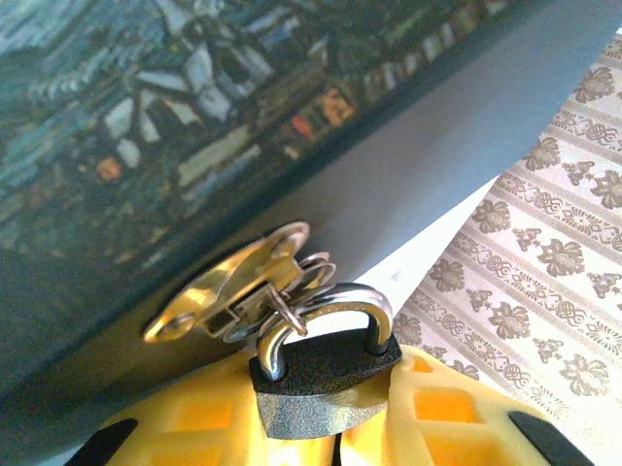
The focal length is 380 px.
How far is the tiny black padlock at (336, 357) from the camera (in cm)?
7.9
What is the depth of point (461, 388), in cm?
6.7
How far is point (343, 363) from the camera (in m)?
0.076
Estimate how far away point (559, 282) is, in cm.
64.5
